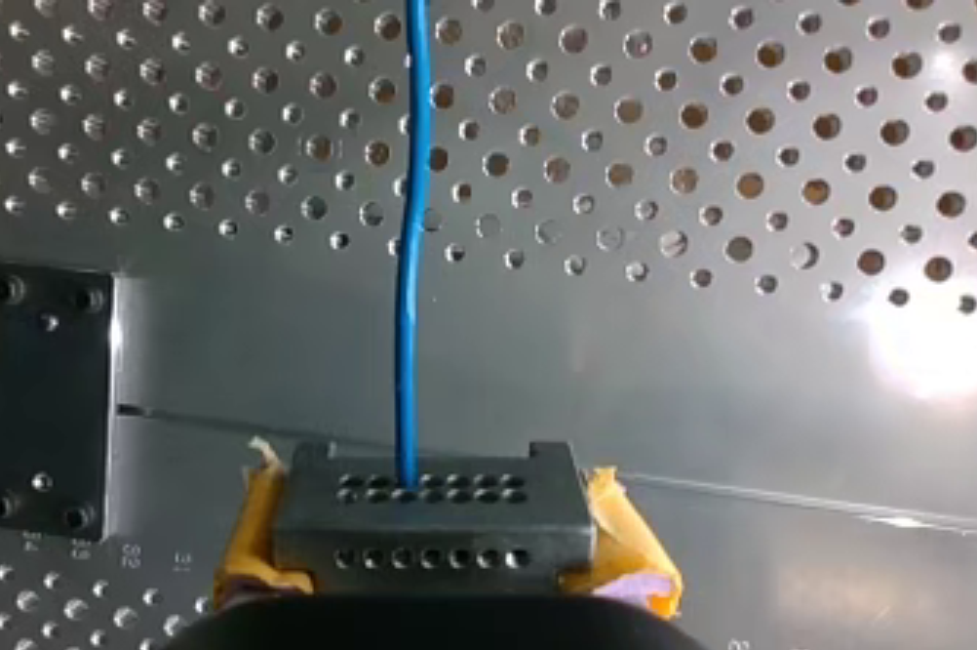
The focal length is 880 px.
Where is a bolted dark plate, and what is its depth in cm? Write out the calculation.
Location: (45, 396)
Endpoints: (31, 531), (47, 268)
Span in pixels = sqrt((47 - 31)**2 + (531 - 268)**2) = 263 px
True span ~ 9.8 cm
Depth = focal length * true span / span in pixels = 880 * 9.8 / 263 = 32.8 cm
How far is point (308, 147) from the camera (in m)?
0.298
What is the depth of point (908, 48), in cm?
26.7
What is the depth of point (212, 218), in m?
0.306
